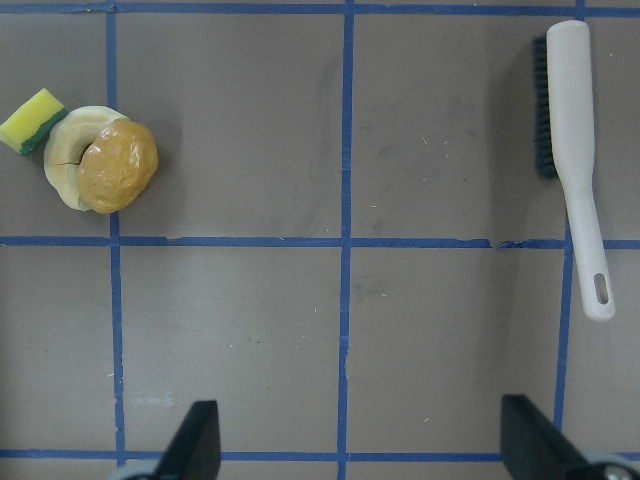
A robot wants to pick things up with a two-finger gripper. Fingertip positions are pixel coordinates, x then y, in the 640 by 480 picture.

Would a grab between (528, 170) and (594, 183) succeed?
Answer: Yes

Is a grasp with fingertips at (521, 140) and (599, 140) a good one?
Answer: Yes

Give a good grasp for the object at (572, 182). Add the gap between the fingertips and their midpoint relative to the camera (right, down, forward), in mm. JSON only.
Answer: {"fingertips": [[523, 153], [596, 189]], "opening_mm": 83, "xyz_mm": [236, -70, 458]}

